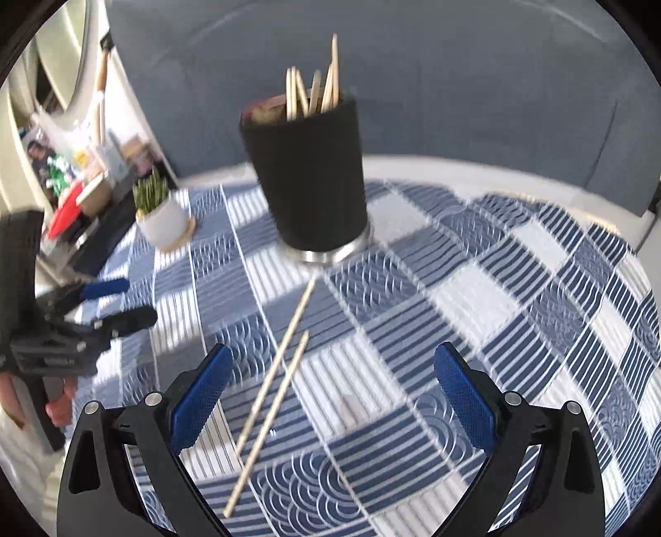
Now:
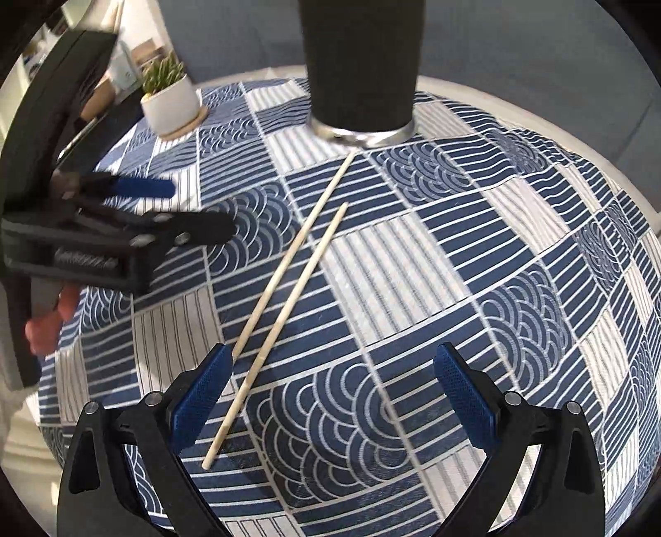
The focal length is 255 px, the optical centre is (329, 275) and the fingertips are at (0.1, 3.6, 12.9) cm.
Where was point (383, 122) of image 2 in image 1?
[339, 237]
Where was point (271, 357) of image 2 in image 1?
[262, 452]
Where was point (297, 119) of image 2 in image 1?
[271, 234]
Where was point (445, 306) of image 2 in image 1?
[384, 408]
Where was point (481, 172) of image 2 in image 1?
[428, 269]
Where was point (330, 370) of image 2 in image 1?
[301, 456]
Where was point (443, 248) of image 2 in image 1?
[385, 362]
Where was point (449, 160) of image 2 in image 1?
[399, 265]
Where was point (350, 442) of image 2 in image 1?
[318, 500]
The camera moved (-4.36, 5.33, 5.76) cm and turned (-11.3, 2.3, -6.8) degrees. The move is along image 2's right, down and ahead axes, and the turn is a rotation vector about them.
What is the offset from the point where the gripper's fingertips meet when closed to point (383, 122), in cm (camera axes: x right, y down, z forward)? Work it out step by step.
Same point in image 1: (339, 237)
Lens distortion: too large to triangulate
Depth by eye ~ 19.3 cm
Right of the camera ~ 4.7 cm
Down from the camera ~ -13.6 cm
Offset = (right, down, depth) - fingertips = (4.7, -13.6, 19.3) - (0.1, 3.6, 12.9) = (4.6, -17.2, 6.4) cm
Between the fingers? no
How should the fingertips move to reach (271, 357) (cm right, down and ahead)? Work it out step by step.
Same point in image 1: (262, 452)
Lens distortion: too large to triangulate
Depth by eye ~ 13.2 cm
Right of the camera ~ -3.2 cm
Down from the camera ~ 4.5 cm
Offset = (right, down, depth) - fingertips = (-3.2, 4.5, 13.2) - (0.1, 3.6, 12.9) = (-3.3, 0.9, 0.3) cm
Between the fingers? maybe
